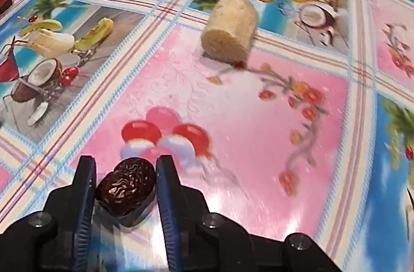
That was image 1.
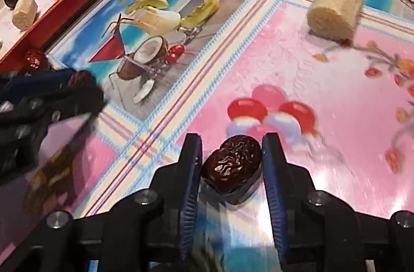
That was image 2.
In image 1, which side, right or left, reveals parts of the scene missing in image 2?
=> right
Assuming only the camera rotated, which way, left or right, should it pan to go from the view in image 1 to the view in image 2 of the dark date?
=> left
